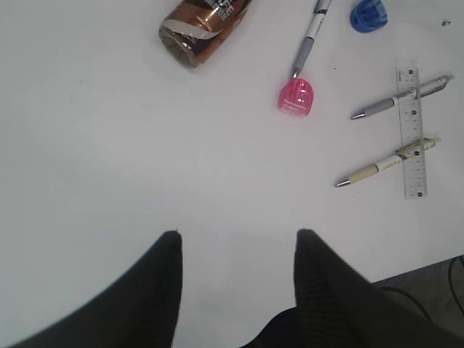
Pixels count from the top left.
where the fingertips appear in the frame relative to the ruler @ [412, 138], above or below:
Below.
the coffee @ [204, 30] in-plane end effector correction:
Left 3.2 centimeters and up 6.8 centimeters.
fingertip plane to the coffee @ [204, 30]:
27.4 centimeters.
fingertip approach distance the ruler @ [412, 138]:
32.6 centimeters.
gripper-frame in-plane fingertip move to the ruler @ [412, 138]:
Right 21.9 centimeters and down 6.0 centimeters.
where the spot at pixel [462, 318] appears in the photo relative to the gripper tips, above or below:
Below.
